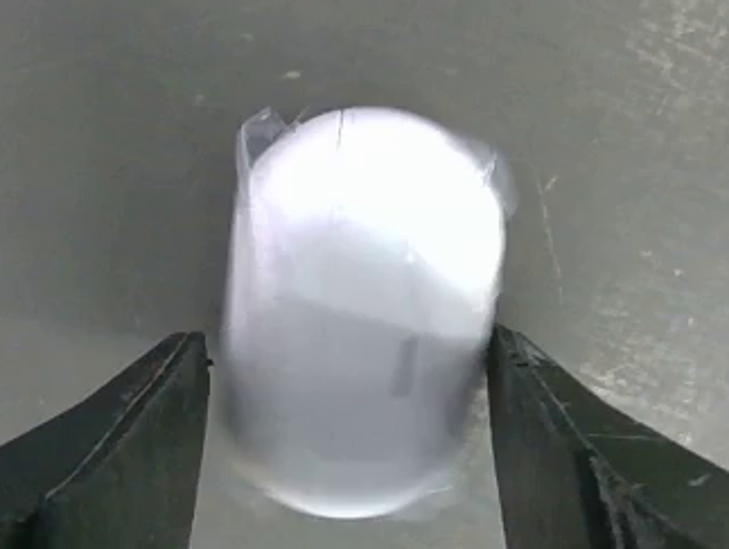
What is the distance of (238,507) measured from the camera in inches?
6.67

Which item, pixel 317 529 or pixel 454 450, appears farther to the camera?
pixel 317 529

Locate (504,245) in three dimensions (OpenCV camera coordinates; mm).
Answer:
(23, -5, 144)

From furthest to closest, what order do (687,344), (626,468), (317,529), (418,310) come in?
(317,529)
(687,344)
(418,310)
(626,468)

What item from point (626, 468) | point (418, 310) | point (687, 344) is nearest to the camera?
point (626, 468)

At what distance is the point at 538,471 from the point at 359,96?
6.2cm

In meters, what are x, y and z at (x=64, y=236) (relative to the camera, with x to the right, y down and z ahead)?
(-0.051, -0.007, 0.149)

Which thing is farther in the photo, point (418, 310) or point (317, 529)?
point (317, 529)

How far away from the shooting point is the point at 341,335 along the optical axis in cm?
12.8

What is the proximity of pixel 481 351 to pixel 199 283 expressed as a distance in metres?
0.05

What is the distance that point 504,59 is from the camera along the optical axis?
0.436 ft

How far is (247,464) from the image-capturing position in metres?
0.14

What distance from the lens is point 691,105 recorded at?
13.4cm

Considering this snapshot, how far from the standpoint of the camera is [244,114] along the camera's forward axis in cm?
13.9

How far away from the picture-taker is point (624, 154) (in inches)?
5.42

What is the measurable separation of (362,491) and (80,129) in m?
0.07

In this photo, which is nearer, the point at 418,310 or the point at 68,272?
the point at 418,310

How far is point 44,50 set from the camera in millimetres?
137

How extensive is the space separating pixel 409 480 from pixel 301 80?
0.06 meters

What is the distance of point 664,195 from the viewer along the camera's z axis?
14.0 centimetres

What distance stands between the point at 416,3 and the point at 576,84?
0.089 feet

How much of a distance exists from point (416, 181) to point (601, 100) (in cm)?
3.3

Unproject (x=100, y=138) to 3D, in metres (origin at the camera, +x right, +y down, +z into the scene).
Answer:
(-0.043, -0.022, 0.142)
